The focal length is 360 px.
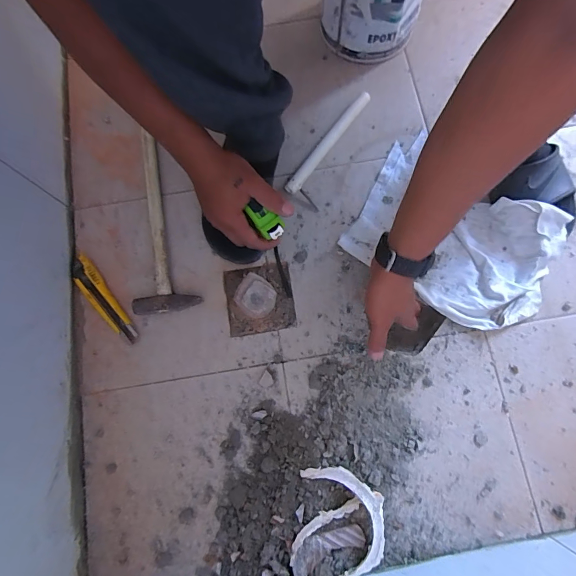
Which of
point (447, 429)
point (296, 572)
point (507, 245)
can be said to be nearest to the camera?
point (296, 572)

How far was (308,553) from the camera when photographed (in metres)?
0.469

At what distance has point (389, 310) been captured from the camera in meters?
0.444

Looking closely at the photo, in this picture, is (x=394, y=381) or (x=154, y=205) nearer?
(x=394, y=381)

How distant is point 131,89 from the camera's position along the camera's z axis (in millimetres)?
378

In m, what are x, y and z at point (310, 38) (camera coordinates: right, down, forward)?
(0.042, -0.459, 0.669)

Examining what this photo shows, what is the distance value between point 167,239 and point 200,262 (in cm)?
6.2

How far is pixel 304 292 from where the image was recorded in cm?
55.9

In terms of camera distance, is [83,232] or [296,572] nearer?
[296,572]

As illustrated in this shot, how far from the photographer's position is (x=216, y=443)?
0.517 meters

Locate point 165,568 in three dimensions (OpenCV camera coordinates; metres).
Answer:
(-0.165, 0.378, 0.490)

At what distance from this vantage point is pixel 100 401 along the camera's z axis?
1.776 ft

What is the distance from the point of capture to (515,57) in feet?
0.950

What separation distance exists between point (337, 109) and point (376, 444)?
0.535m

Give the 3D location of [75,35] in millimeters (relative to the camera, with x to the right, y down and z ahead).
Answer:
(-199, -237, 341)

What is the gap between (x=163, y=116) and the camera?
40.2cm

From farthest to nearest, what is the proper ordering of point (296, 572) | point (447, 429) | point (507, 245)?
point (507, 245), point (447, 429), point (296, 572)

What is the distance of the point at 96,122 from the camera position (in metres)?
0.646

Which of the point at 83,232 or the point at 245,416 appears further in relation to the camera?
the point at 83,232

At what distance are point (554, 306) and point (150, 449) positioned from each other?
0.629 metres

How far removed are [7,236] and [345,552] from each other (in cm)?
59.8

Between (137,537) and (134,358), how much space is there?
243mm

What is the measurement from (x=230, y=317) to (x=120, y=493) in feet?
0.944
